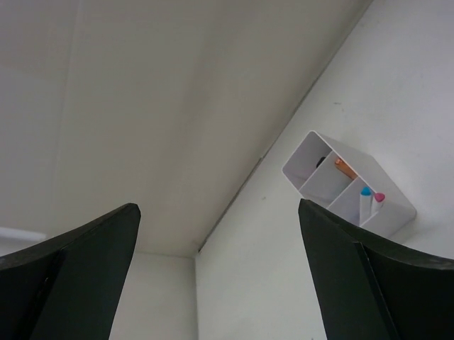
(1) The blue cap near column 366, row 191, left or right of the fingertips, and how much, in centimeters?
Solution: Right by 18.9 cm.
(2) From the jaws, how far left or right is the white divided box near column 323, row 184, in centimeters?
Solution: Right by 16.5 cm.
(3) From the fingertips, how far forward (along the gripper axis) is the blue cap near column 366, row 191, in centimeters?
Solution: 13.6 cm.
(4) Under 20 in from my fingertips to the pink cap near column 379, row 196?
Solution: Yes.
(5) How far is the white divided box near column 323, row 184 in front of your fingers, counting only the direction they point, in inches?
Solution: 7.9 in.
